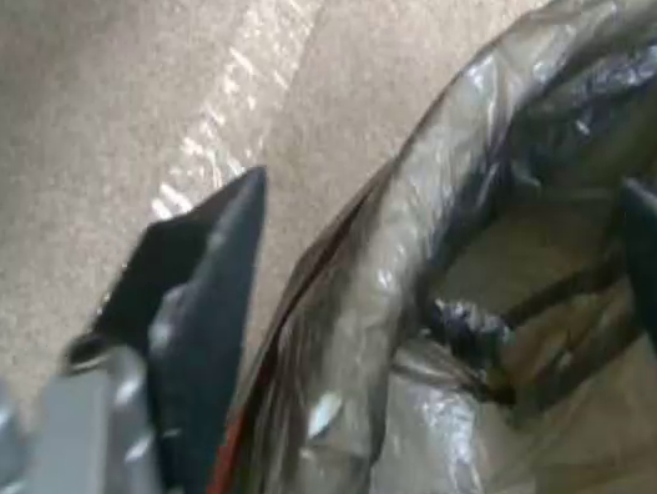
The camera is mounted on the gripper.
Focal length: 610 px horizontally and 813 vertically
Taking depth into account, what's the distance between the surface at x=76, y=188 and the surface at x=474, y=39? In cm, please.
roughly 27.4 cm
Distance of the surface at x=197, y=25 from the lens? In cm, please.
roughly 34.6 cm
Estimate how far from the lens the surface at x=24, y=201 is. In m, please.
roughly 0.296 m
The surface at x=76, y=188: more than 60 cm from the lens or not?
no
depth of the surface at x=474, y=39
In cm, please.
roughly 42.6 cm
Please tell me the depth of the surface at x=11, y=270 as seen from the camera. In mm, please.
roughly 290 mm
